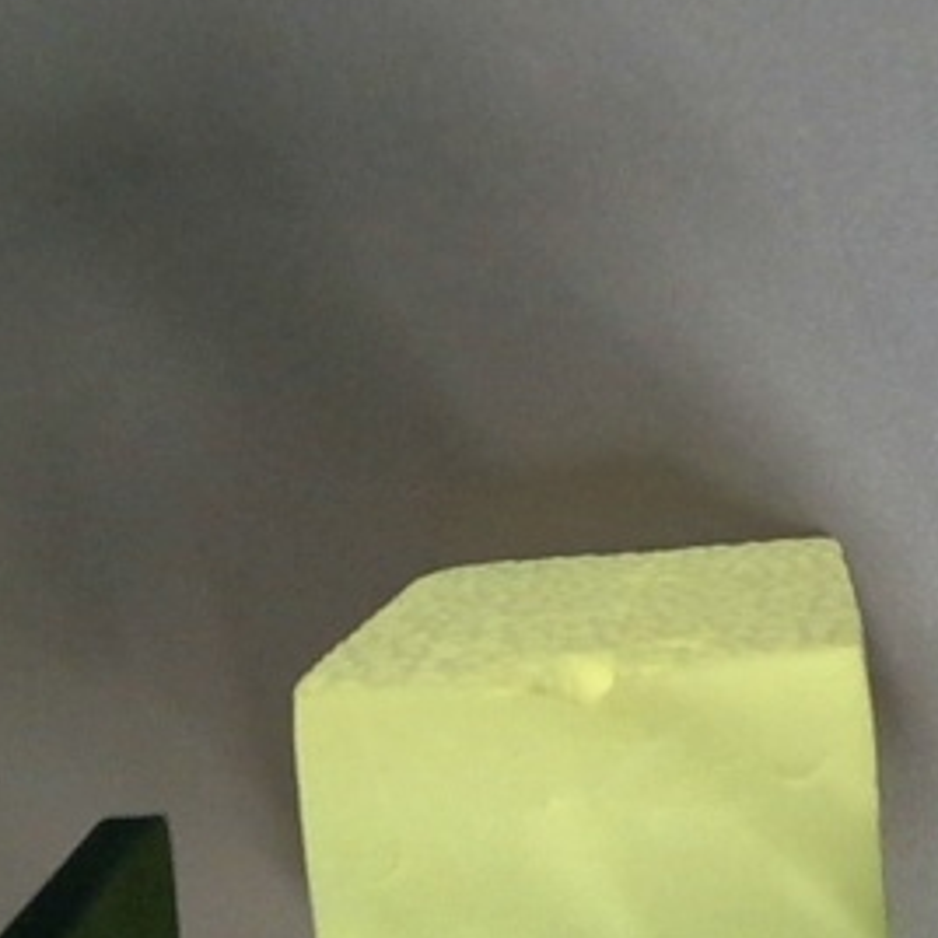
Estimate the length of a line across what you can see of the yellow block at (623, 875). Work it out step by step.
Real size: about 5.6 cm
Edges: (316, 902), (878, 854)
Size in the image = sqrt((878 - 316)^2 + (902 - 854)^2) = 564 px
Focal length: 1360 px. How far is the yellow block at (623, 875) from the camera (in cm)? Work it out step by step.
Distance = focal length * real size / size in the image = 1360 * 5.6 / 564 = 13.5 cm
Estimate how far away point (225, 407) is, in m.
0.195
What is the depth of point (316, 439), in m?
0.194
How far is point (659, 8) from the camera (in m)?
0.189
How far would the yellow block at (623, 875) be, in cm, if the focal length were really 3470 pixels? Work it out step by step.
Distance = focal length * real size / size in the image = 3470 * 5.6 / 564 = 34.5 cm
